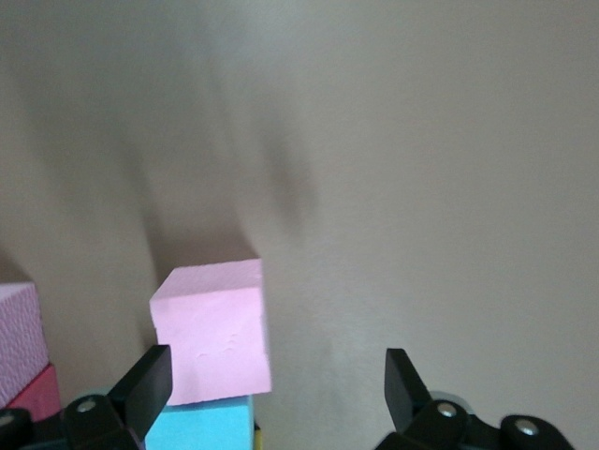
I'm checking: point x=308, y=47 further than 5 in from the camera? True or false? True.
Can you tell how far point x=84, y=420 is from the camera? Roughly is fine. Approximately 10 cm.
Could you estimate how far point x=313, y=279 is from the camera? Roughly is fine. Approximately 26 cm.
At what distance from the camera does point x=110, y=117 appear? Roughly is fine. Approximately 23 cm.
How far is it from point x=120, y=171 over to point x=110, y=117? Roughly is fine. Approximately 3 cm.
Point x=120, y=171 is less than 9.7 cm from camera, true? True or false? False.
